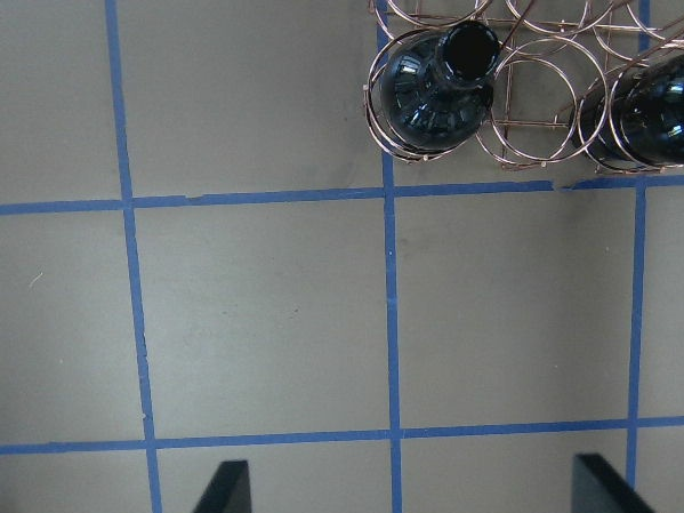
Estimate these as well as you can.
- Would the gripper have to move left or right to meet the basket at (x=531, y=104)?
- right
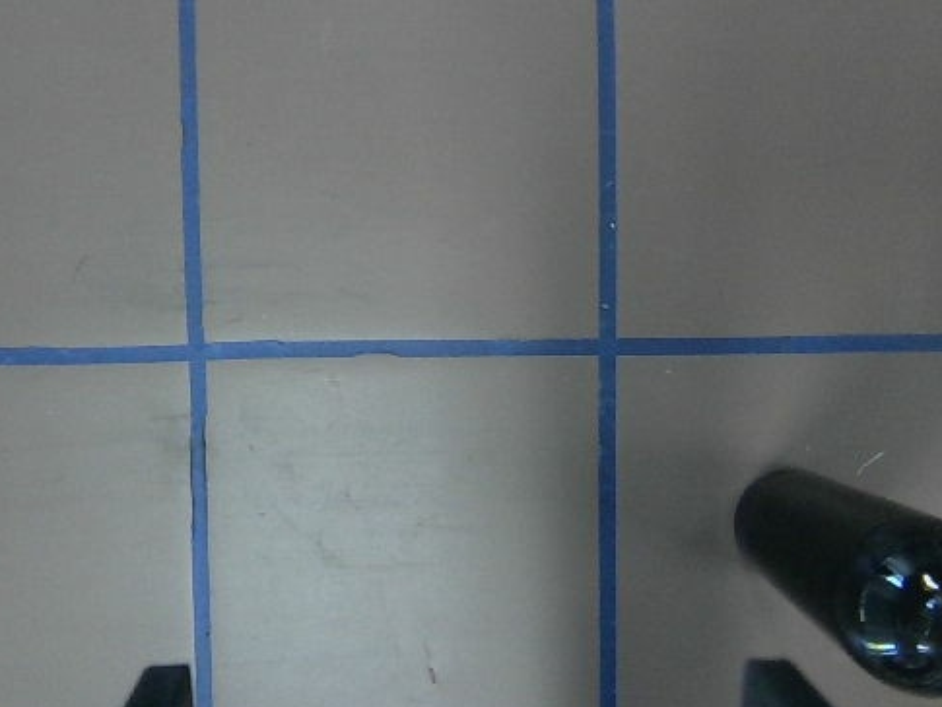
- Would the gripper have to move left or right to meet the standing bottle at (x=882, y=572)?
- right
